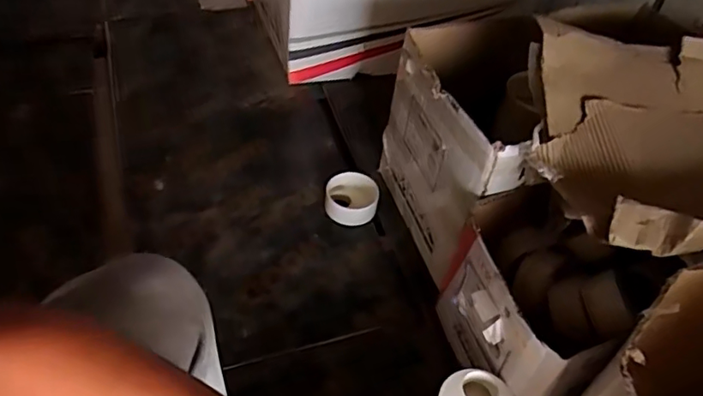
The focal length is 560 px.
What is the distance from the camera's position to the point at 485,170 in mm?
801

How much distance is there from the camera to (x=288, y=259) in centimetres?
105.0

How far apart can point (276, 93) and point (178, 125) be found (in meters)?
0.250

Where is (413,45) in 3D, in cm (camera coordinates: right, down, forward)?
(10.8, -26.5, 96.7)

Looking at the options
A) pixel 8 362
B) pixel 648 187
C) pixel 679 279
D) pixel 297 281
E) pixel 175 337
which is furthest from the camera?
pixel 297 281

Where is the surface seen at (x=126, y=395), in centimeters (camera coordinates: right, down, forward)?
(-13.1, 11.5, 32.4)

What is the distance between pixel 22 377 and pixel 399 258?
817 mm

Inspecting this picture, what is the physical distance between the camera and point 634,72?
860 mm

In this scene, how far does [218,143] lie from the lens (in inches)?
49.69

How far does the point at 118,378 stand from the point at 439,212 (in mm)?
840

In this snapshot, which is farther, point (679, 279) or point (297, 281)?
point (297, 281)

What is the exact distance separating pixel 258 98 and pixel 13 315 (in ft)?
3.389

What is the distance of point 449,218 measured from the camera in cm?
109.9

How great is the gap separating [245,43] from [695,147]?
3.433 ft

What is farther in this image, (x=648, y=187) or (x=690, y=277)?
(x=648, y=187)

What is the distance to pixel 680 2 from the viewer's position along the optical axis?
1089 millimetres

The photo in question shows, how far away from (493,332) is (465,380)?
87mm

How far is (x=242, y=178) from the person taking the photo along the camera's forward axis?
123.7cm

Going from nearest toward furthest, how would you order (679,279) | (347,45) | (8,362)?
(8,362) < (679,279) < (347,45)

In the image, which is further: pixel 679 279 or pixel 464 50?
pixel 464 50

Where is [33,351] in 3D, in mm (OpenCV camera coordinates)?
(-184, 89, 321)

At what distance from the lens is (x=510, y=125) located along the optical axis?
1.176 meters

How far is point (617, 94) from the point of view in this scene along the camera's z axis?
836 mm
